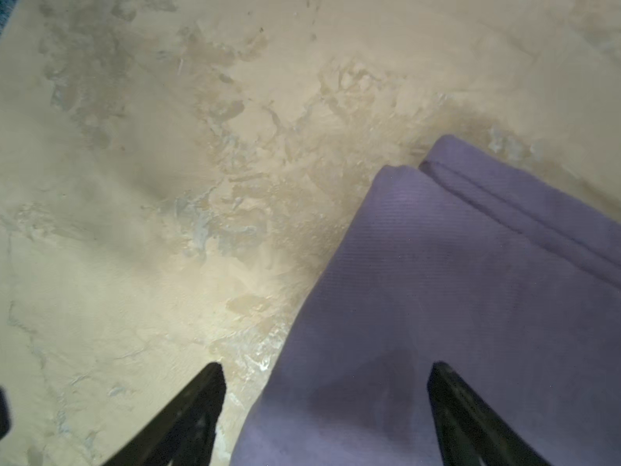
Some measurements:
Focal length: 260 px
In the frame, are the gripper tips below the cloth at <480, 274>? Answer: yes
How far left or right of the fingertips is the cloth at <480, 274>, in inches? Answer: 2.8 in to the right
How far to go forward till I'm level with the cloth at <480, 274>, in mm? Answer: about 41 mm
